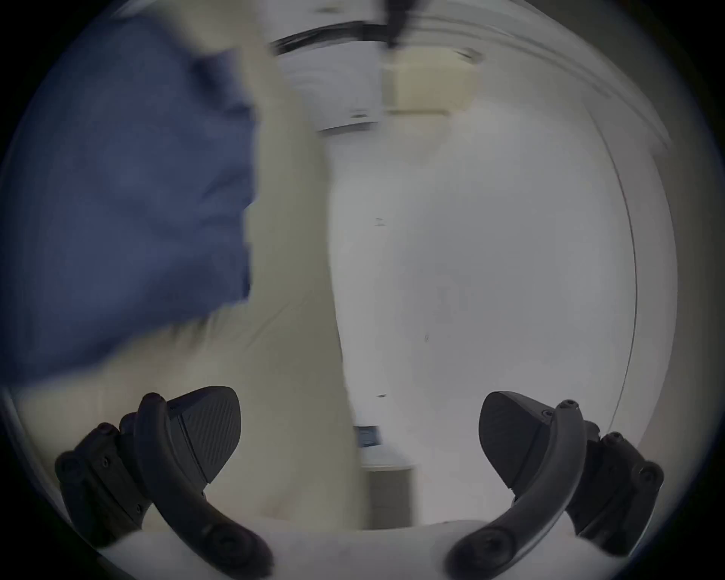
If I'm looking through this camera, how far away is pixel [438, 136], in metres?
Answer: Approximately 1.031 metres.
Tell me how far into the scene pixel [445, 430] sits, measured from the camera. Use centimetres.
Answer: Approximately 112.1 centimetres.
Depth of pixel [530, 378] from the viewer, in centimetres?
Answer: Approximately 103.3 centimetres.
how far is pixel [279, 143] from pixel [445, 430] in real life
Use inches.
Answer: Approximately 65.1 inches.
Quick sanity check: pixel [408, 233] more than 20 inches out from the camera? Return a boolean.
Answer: True
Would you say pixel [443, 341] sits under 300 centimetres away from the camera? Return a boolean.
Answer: True
